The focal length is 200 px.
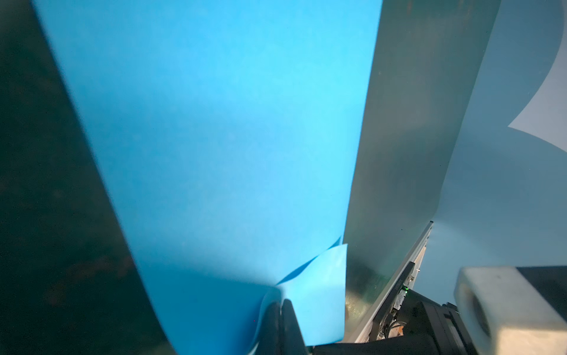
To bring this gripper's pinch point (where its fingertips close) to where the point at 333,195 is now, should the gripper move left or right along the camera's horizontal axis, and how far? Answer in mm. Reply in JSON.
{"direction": "right", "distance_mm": 28}

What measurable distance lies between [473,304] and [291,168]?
110mm

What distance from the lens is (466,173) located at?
483mm

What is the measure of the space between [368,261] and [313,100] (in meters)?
0.171

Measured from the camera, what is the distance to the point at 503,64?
402 millimetres

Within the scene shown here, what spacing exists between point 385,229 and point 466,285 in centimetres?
11.1

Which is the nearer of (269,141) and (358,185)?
(269,141)

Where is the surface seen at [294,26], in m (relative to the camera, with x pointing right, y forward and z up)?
(0.004, 0.056, 0.043)

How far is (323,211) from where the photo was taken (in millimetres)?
100

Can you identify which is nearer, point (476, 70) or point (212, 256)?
point (212, 256)

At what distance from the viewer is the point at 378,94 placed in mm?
108

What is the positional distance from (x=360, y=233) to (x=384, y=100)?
8.9 cm

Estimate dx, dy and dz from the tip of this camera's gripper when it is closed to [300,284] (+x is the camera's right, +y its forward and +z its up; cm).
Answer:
(1.1, 0.9, 0.4)

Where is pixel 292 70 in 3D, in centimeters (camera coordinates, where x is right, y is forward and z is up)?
(0.4, 6.0, 3.4)

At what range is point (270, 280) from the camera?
0.086 meters

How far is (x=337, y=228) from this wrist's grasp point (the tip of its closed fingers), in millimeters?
50

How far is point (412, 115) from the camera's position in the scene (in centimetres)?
16.5

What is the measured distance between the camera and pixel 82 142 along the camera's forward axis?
0.036 metres

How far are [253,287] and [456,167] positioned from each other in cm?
61.1

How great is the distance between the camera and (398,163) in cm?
17.6

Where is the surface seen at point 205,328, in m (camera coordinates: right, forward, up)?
(-0.026, 0.068, -0.045)

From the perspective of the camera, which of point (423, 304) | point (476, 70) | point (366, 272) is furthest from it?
point (476, 70)

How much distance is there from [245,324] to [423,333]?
0.471ft

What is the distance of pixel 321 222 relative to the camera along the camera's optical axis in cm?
10.2

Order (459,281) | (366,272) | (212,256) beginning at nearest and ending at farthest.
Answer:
(212,256) < (459,281) < (366,272)

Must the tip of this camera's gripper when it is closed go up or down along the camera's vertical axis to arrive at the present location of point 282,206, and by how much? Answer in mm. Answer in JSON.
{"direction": "up", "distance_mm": 44}

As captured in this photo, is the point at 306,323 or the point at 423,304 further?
the point at 423,304
